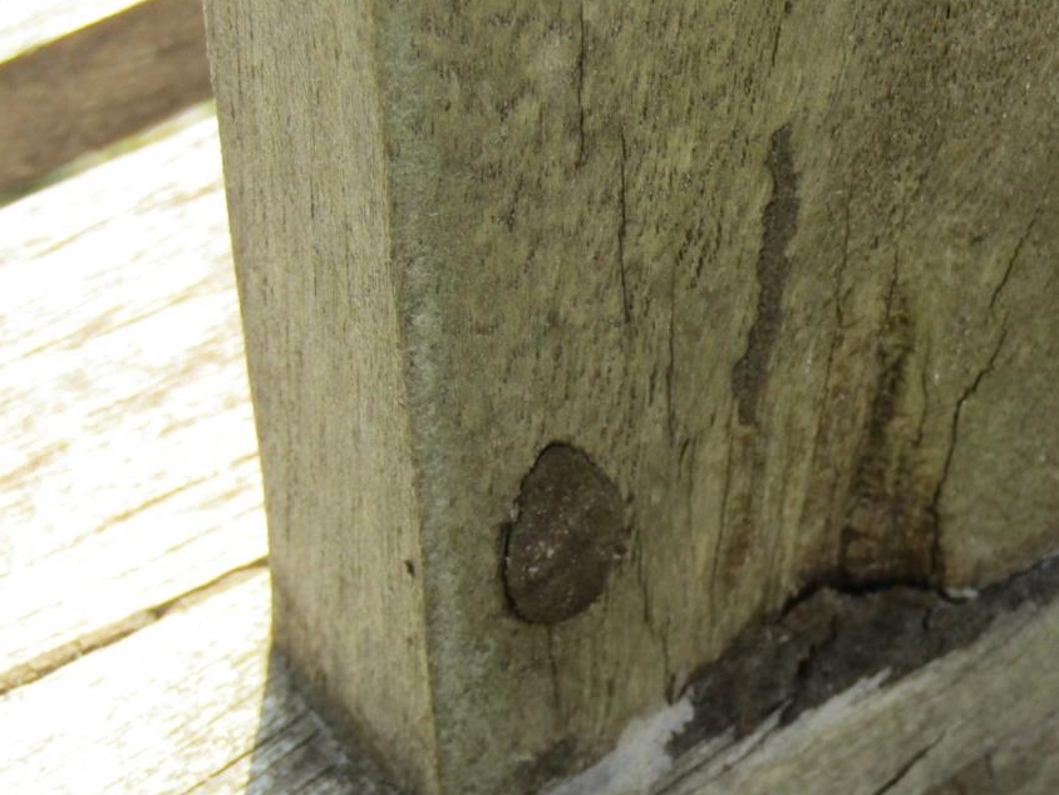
<question>The crack in wood located at 771,273, length end to end? Roughly is fine.</question>
<answer>0.02 metres</answer>
